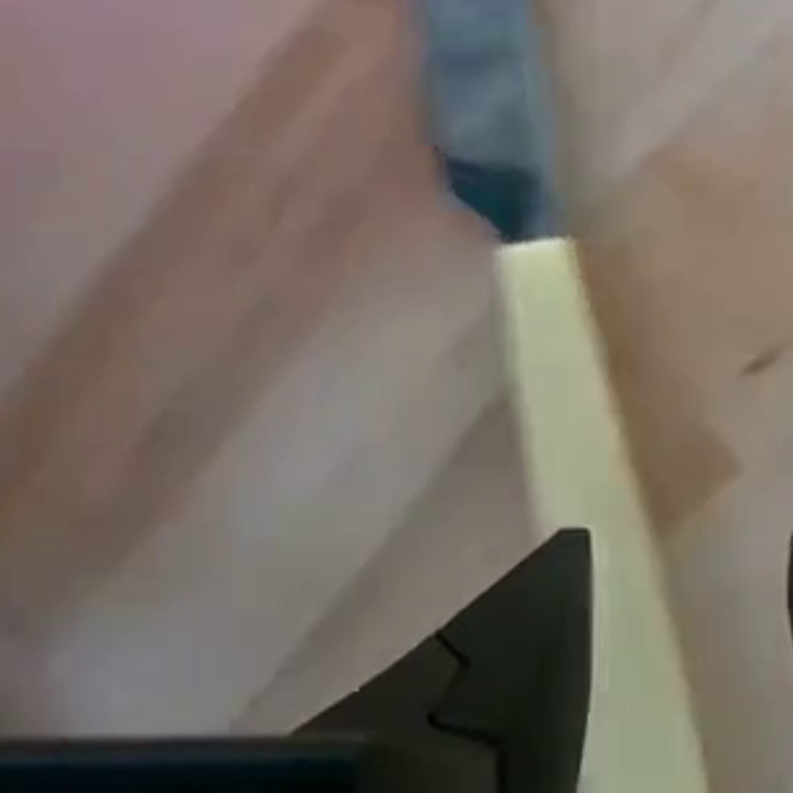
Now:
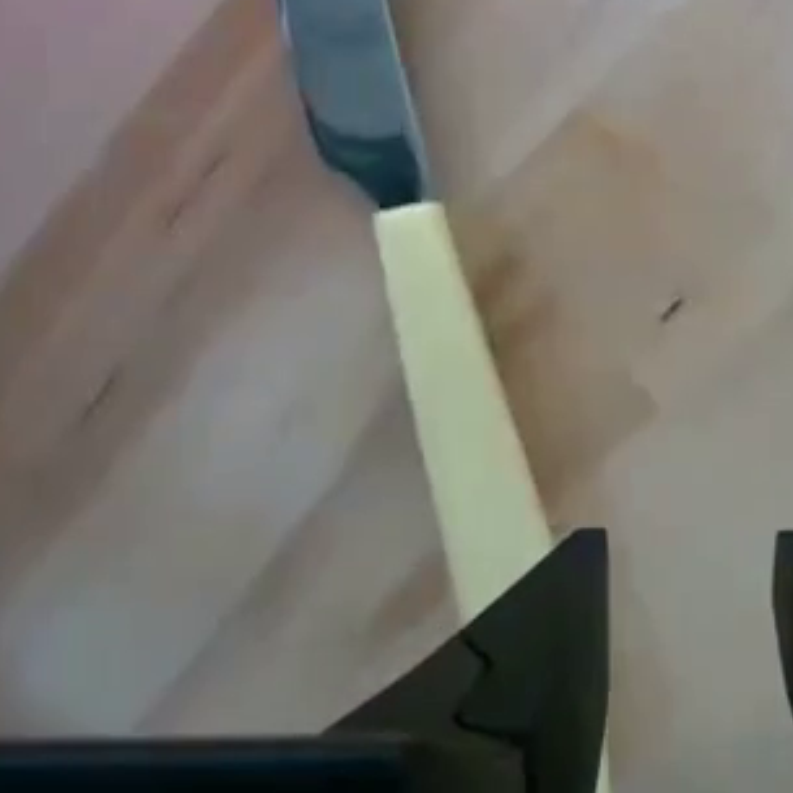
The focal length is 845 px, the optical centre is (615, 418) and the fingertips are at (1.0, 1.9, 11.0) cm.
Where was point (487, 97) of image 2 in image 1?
[579, 125]
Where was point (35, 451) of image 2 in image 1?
[96, 484]
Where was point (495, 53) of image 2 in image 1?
[588, 77]
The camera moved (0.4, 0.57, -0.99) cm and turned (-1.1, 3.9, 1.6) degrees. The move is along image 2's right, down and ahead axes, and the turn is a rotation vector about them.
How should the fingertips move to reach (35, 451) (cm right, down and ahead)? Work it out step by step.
In image 1: (96, 484)
Lens distortion: small
With the camera's turn undone = (96, 484) rotated by (1.1, -3.9, -1.6) degrees = (16, 486)
Parallax in y = 486 - 451 = 35 px
Pixels from centre = 486 - 418 = 68 px
Depth = (focal length * move down - pixels from centre * move ahead) / parallax = (845 * 0.57 - 68 * (-0.99)) / 35 = (481.65 - (-67.32)) / 35 = 548.97 / 35 = 15.7 cm
Right of the camera = (x - centre x) * depth / focal length = (35 - 615) * 15.7 / 845 = -10.8 cm
Down from the camera = (y - centre y) * depth / focal length = (451 - 418) * 15.7 / 845 = 0.6 cm
From the fingertips = (right, down, depth) - fingertips = (-10.8, 0.6, 15.7) - (1.0, 1.9, 11.0) = (-11.8, -1.3, 4.7) cm
If I closed now, would that point be between the fingertips? no
